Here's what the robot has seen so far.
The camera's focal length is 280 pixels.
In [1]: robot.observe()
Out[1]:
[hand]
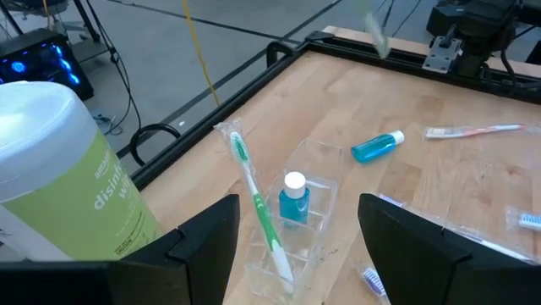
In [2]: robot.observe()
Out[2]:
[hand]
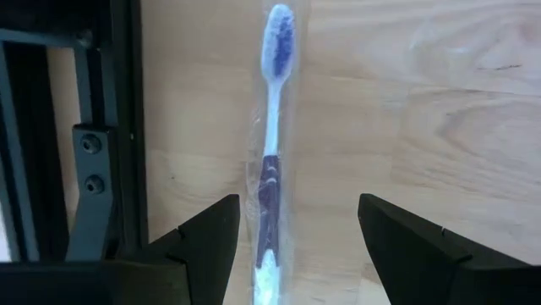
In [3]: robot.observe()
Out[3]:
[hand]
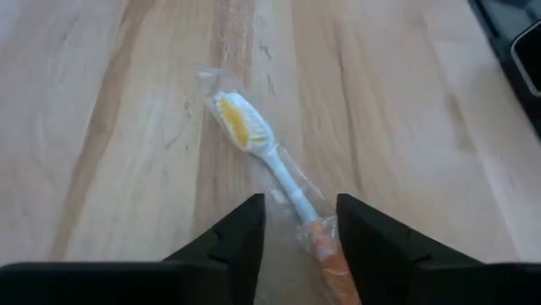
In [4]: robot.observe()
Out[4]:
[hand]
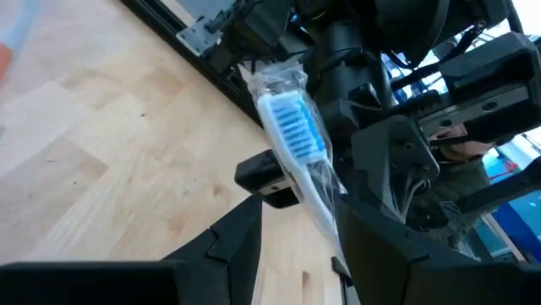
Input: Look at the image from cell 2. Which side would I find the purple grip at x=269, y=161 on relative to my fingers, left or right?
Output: Left, I think.
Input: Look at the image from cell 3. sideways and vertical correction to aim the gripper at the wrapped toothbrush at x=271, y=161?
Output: Move the gripper 1.1 cm to the left and 1.6 cm up.
